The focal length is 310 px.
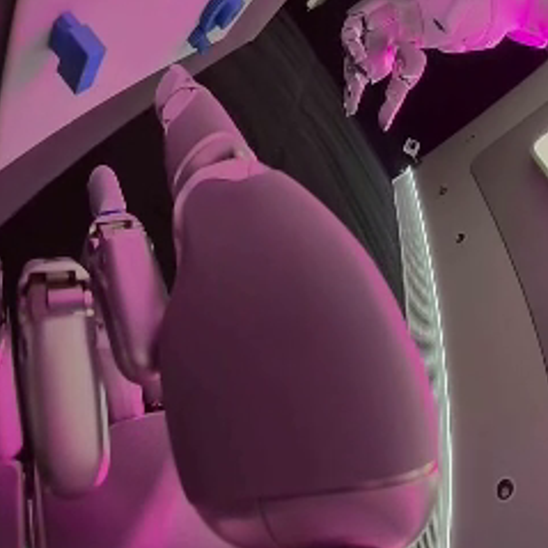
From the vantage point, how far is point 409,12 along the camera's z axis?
0.337 metres

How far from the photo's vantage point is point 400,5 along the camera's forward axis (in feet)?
1.108

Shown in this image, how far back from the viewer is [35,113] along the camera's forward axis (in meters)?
0.130

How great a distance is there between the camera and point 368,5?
34.3 cm

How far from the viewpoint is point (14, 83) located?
0.319ft

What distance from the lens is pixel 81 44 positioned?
97 mm

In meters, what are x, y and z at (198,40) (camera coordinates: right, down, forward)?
(-0.065, -0.180, 0.256)

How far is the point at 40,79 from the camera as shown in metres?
0.112

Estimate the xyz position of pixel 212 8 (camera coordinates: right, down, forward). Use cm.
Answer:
(-4.6, -18.8, 22.9)

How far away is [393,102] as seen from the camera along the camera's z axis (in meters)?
0.350

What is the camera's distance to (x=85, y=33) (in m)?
0.100

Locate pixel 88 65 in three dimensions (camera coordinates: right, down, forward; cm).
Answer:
(-7.7, -7.2, 10.3)
